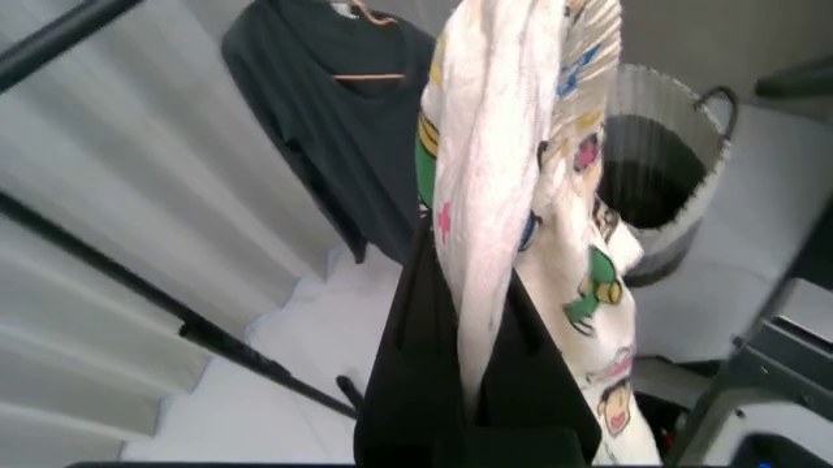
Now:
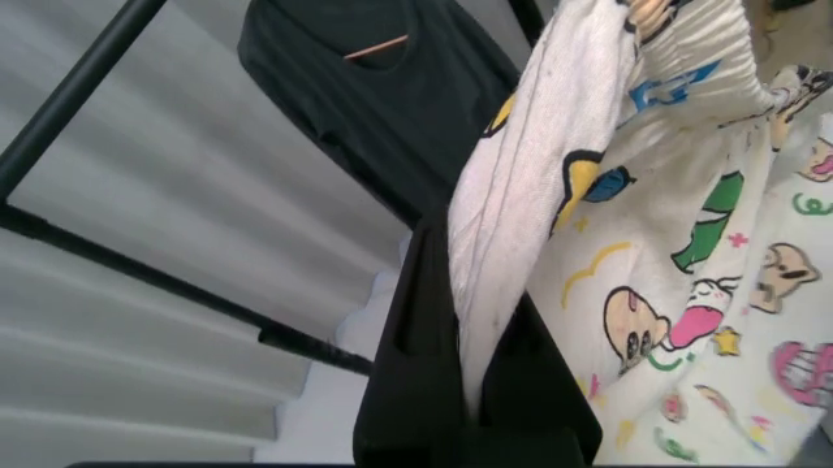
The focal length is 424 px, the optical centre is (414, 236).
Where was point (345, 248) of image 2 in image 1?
[275, 247]
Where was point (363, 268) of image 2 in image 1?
[289, 270]
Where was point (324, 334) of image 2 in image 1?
[233, 331]
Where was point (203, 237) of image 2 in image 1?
[125, 208]
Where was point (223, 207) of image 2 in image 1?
[154, 181]
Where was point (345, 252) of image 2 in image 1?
[274, 251]
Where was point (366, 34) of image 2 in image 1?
[359, 62]
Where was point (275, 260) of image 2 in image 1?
[198, 246]
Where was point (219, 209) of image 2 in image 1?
[149, 183]
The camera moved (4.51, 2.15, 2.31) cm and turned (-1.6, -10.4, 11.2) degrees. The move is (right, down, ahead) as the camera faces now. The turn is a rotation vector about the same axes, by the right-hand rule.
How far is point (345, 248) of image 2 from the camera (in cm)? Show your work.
Same point in image 1: (275, 247)
Lens distortion: small
Corrected for the turn = (275, 247) rotated by (1.6, 10.4, -11.2) degrees = (359, 253)
Shift in x = 359 − 345 = 14 px
Pixels from centre = 359 − 414 = -55 px
Depth = (focal length × move right − pixels from centre × move ahead) ÷ shift = (424 × 4.51 − (-55) × 2.31) ÷ 14 = (1912.24 − (-127.05)) ÷ 14 = 2039.29 ÷ 14 = 145.7 cm
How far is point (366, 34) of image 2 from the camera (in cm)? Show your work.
Same point in image 1: (359, 62)
Lens distortion: small
Corrected for the turn = (359, 62) rotated by (1.6, 10.4, -11.2) degrees = (402, 57)
Shift in x = 402 − 366 = 36 px
Pixels from centre = 402 − 414 = -12 px
Depth = (focal length × move right − pixels from centre × move ahead) ÷ shift = (424 × 4.51 − (-12) × 2.31) ÷ 36 = (1912.24 − (-27.72)) ÷ 36 = 1939.96 ÷ 36 = 53.9 cm
